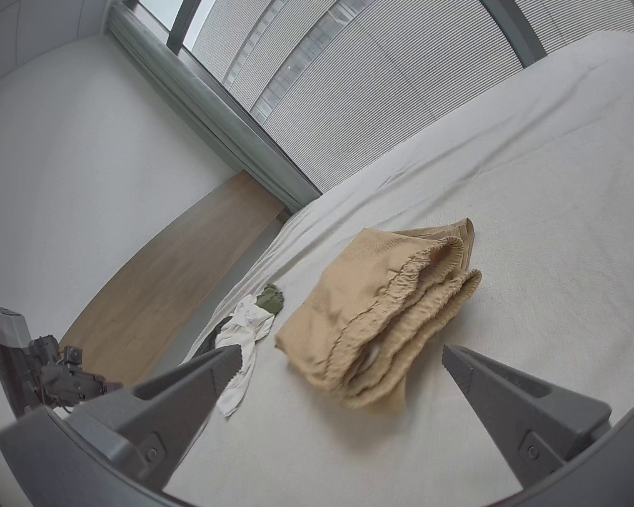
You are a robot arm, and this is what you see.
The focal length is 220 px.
- Between the surface at (325, 126) and the surface at (222, 329), which is at greater depth?
= surface at (325, 126)
- From where this photo was taken, how far away is the surface at (351, 251)? Report lengths in cm.
= 36.7
- How far does the surface at (153, 198) lie from the point of view of this shot? Report lengths in cm.
= 101.5
- Is the surface at (177, 69) in excess of 70 cm from the lens?
= Yep
- Depth to the surface at (271, 266), please. Report lengths in cm.
= 84.5
- For the log: distance between the surface at (222, 329) and the surface at (325, 126)? Report lengths in cm.
= 108.1
- From where this photo was taken, how far away is the surface at (329, 338)? Report lengths in cm.
= 16.5
